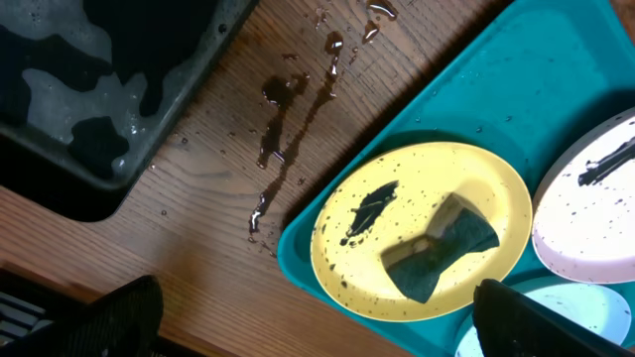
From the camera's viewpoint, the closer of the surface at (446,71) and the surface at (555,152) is the surface at (446,71).
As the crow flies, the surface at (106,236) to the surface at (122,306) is 235 millimeters.
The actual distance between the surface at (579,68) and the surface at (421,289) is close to 203 millimeters.
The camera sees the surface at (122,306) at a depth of 77 millimeters.
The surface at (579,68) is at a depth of 228 millimeters.
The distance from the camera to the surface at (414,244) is 277 millimeters.
